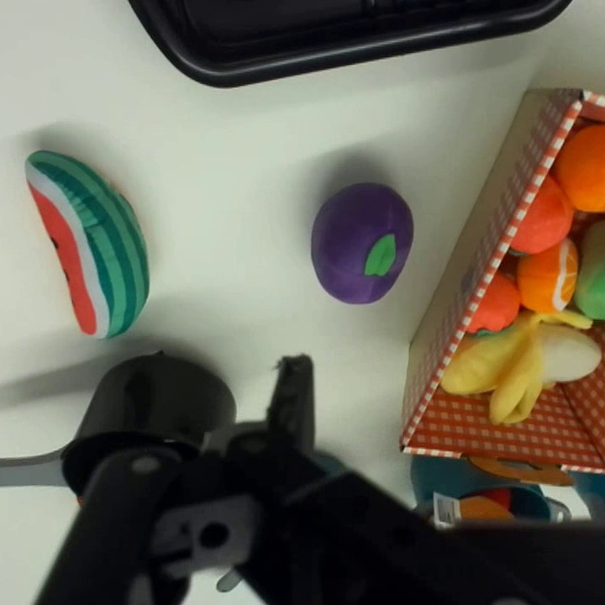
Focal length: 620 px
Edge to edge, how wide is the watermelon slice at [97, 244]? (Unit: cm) 5.1cm
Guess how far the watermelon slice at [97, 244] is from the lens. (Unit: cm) 37.2cm
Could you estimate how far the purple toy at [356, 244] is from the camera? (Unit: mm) 367mm
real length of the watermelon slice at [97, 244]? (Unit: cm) 11.7cm
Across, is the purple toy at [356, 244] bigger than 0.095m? no
